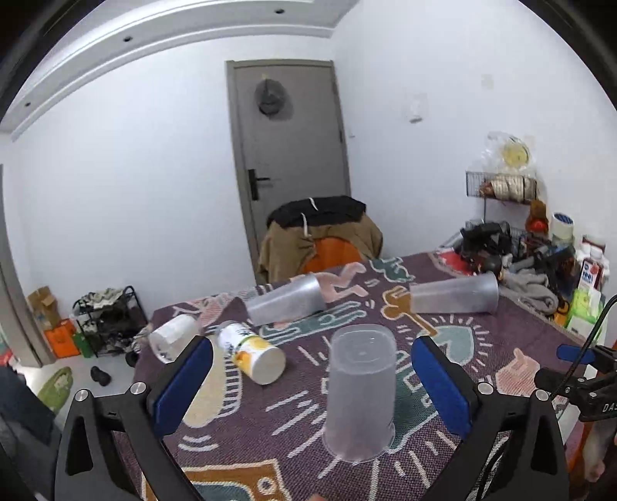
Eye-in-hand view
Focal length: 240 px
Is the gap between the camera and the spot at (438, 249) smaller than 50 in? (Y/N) Y.
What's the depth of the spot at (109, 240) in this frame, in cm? Around 133.2 cm.
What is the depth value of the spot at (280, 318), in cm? Around 47.4 cm.
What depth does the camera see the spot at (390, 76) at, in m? Around 0.995 m.
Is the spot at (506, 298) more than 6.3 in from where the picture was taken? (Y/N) Y.
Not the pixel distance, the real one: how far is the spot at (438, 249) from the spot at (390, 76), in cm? Around 109.1 cm.
